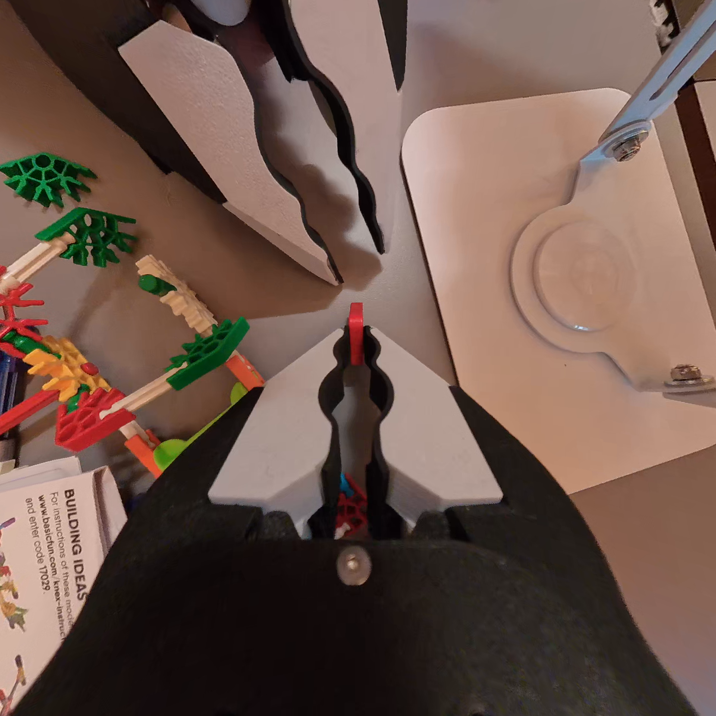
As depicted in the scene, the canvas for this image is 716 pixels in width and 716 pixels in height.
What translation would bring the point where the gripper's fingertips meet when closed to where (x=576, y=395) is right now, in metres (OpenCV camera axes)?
(0.123, 0.036, 0.017)

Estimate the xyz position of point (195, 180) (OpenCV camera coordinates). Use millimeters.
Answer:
(-53, -58, 99)

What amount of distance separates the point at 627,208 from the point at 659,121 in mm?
73

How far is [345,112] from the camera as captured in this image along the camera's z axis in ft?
0.328

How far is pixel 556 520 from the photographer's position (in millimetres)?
60

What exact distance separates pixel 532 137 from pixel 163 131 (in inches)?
7.71

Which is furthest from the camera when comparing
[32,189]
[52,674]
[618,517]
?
[618,517]

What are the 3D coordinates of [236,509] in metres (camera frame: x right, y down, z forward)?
(-0.025, 0.031, 0.061)

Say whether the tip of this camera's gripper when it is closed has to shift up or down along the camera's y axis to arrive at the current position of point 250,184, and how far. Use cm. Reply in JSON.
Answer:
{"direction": "up", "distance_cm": 4.6}

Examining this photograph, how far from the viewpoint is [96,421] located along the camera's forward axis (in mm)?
104

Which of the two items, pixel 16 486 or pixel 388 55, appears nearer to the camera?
pixel 388 55

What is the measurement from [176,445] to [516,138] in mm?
246

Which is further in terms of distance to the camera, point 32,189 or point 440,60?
point 440,60

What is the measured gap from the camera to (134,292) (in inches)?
5.77

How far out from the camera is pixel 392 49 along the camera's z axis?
93 millimetres

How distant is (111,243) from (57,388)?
70 mm

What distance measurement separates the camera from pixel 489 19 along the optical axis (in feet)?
0.607

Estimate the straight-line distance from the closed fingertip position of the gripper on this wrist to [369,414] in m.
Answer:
0.045

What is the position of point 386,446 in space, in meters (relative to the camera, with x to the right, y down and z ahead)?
(0.007, 0.022, 0.075)

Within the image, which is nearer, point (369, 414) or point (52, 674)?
point (52, 674)

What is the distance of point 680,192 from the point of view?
0.634 ft

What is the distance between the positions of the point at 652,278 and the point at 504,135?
0.123 m

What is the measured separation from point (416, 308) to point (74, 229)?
0.577 feet

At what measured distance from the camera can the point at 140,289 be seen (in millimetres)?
147

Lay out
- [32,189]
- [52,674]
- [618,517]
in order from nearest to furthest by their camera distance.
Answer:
[52,674]
[32,189]
[618,517]

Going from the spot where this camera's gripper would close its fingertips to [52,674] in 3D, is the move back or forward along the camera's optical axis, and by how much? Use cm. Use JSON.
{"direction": "back", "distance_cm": 11.1}

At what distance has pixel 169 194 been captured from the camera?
152 millimetres
